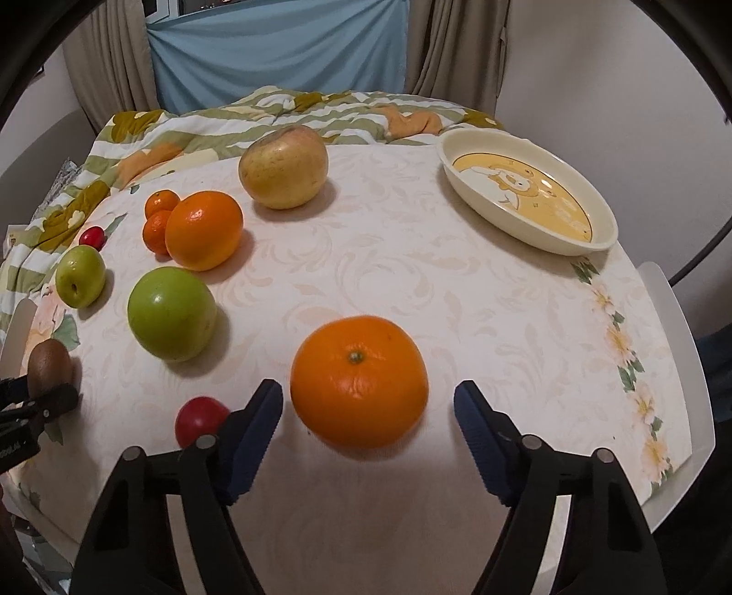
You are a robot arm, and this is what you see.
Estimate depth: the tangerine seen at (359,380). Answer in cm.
9.7 cm
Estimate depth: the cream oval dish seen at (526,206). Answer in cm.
22.3 cm
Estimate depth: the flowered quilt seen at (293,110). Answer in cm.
82.1 cm
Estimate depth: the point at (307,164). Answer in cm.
17.4 cm
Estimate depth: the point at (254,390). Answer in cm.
13.6 cm
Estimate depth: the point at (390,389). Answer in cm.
9.8 cm
